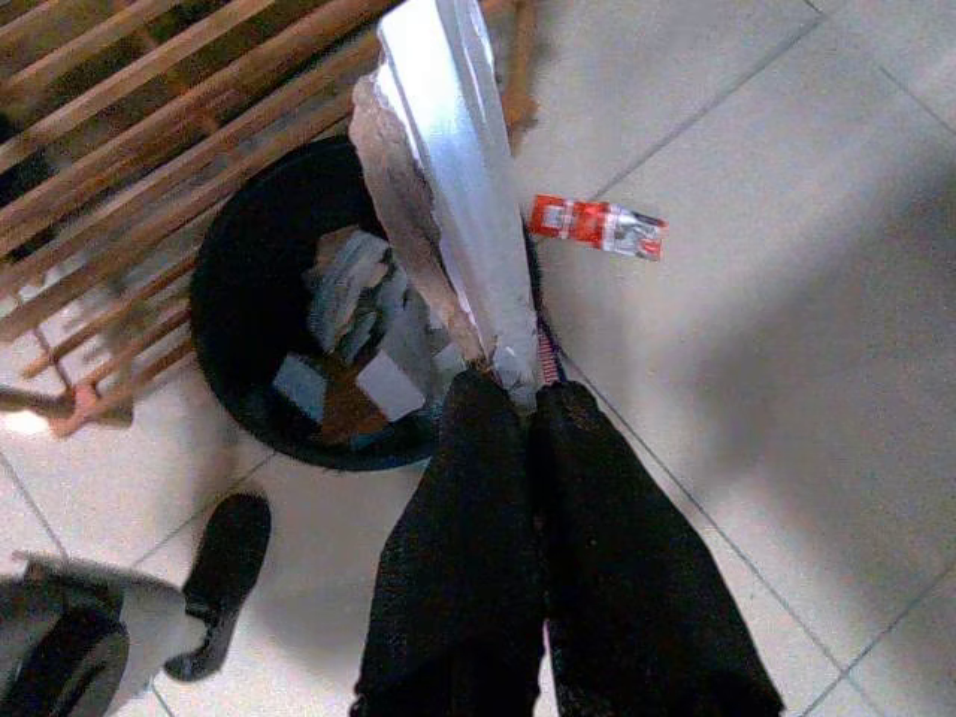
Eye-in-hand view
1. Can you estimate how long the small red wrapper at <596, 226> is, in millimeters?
It measures roughly 171 mm.
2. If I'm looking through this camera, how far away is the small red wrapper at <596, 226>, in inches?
It's 30 in away.
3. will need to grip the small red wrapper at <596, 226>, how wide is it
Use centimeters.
Best guess: 6 cm.
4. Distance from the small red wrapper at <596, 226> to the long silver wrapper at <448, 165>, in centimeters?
~70 cm
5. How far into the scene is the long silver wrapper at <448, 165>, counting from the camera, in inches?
I'd say 3 in.
